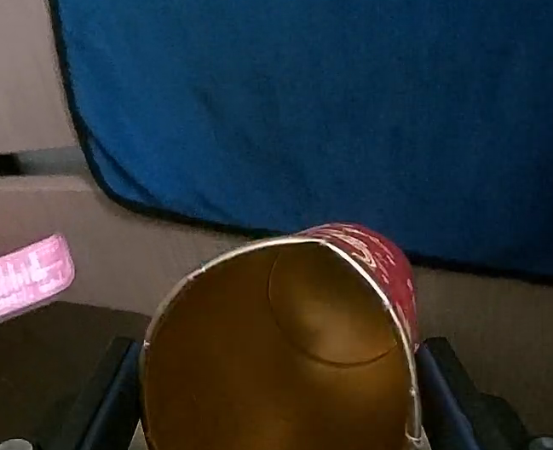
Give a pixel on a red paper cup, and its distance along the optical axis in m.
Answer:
<281, 390>, 0.14 meters
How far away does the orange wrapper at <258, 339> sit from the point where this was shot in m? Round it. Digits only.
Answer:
No orange wrapper in view
